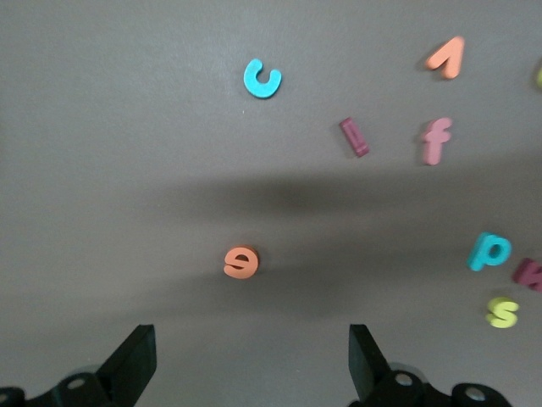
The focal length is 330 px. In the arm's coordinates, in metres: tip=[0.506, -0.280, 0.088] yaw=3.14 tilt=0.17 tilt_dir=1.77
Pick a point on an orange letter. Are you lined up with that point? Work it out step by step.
Orange letter: at (238, 267)
Where the gripper would land: (255, 259)
Gap right in the picture ≈ -0.013 m
Gap up in the picture ≈ -0.007 m
Picture right, in the arm's axes = (cos(yaw), sin(yaw)) = (cos(3.14), sin(3.14)) = (-1.000, 0.002)
Picture up, in the arm's axes = (-sin(yaw), cos(yaw)) = (-0.002, -1.000)
Move = gap right × picture right + gap up × picture up = -0.013 × (-1.000, 0.002) + (-0.007) × (-0.002, -1.000) = (0.013, 0.007) m
Goal = tip + move = (0.506, -0.280) + (0.013, 0.007) = (0.519, -0.273) m
Length of the move = √(0.013² + 0.007²) = 0.015 m
Lined up (within 0.02 m)? 0.015 < 0.02, so yes
